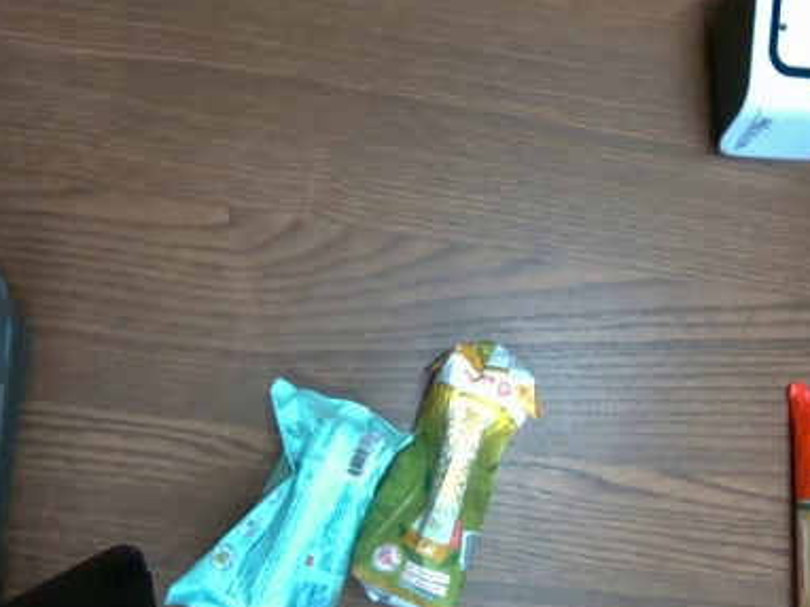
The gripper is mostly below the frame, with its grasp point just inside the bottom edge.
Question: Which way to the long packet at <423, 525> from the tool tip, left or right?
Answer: left

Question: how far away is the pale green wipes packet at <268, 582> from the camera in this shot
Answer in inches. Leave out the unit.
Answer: 13.2

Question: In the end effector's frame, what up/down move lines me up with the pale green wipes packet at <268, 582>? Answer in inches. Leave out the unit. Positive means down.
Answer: 7.1

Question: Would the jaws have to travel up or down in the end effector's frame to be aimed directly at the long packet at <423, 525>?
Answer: down

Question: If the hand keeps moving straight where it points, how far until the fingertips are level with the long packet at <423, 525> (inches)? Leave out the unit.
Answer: 7.9

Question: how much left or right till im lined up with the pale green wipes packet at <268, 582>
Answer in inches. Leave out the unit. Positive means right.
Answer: -4.5

